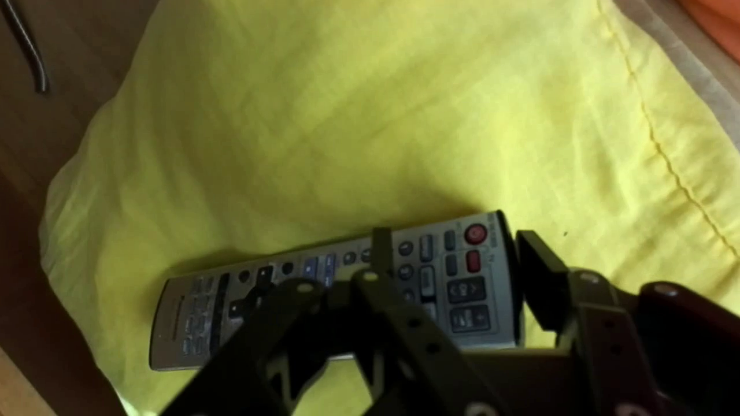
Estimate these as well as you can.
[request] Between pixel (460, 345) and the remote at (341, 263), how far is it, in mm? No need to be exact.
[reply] 63 mm.
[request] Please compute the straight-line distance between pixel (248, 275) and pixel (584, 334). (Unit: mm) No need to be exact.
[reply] 160 mm.
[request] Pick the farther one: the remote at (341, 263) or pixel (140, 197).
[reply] Pixel (140, 197).
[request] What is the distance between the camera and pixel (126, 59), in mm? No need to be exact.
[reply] 337 mm.
